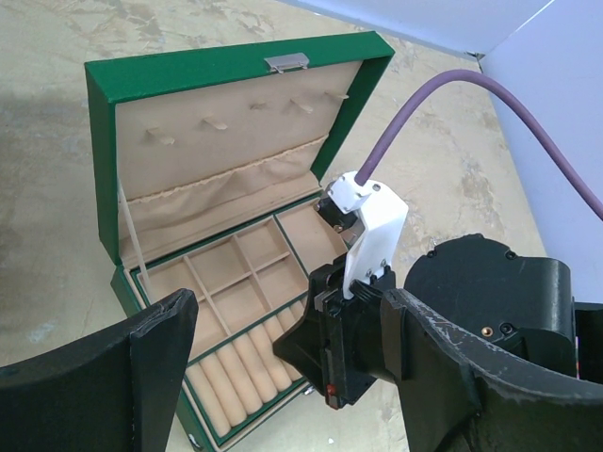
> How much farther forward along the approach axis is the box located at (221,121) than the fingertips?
Close to 17.0 centimeters.
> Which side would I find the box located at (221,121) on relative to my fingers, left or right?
That's left.
